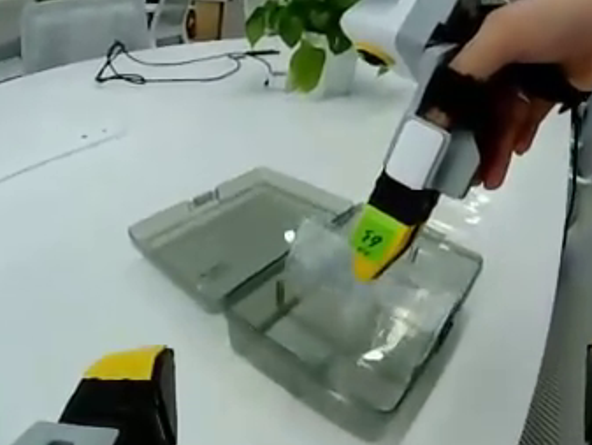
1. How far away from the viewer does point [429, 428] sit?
approx. 19.0 centimetres
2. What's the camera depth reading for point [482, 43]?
approx. 14.0 centimetres
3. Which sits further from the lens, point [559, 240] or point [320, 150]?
point [320, 150]
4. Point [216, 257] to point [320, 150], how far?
approx. 27.7 centimetres
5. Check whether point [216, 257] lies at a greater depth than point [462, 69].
yes
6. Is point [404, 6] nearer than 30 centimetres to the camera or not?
yes
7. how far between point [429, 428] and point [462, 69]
approx. 20.3 centimetres
